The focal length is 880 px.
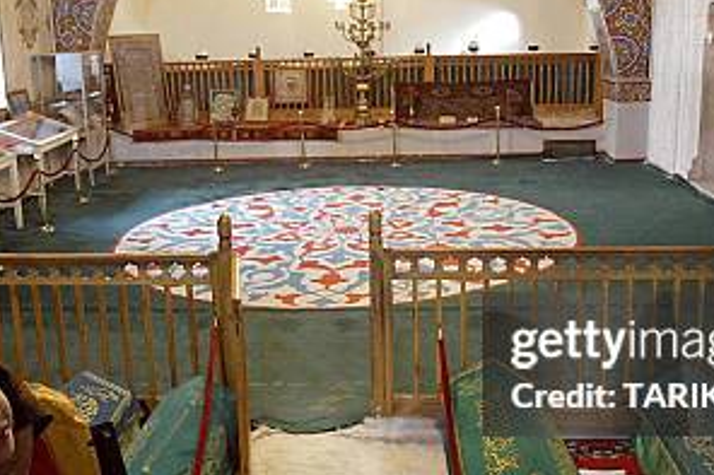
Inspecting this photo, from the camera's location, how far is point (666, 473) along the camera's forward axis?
3597 mm

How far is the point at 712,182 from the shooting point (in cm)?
988

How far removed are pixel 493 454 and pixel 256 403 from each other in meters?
1.95

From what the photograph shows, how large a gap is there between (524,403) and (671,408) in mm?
732

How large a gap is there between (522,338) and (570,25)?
11155 millimetres

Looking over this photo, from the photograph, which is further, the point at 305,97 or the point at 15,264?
the point at 305,97

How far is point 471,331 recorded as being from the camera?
19.0 feet

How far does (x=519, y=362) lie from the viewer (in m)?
4.59

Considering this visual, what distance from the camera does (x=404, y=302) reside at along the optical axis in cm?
642

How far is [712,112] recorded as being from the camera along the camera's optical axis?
9794 mm

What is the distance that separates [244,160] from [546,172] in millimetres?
4107

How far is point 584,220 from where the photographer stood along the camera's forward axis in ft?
28.1

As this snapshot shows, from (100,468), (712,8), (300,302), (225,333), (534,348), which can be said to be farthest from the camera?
(712,8)

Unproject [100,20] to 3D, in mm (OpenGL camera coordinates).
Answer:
(-3363, 2844, -11404)

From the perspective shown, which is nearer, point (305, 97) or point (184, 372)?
point (184, 372)

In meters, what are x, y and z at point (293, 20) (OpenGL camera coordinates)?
(-1.10, 3.72, -14.94)

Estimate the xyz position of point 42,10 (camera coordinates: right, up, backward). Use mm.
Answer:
(-4006, 2888, -11076)

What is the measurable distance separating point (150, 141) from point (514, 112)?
5.12m

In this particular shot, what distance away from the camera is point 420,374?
16.4ft

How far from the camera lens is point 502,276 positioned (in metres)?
4.38

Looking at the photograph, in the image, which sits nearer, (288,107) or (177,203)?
(177,203)

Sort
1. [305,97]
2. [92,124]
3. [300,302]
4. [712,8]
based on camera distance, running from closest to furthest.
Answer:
[300,302], [712,8], [92,124], [305,97]

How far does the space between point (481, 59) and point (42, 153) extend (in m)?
6.98
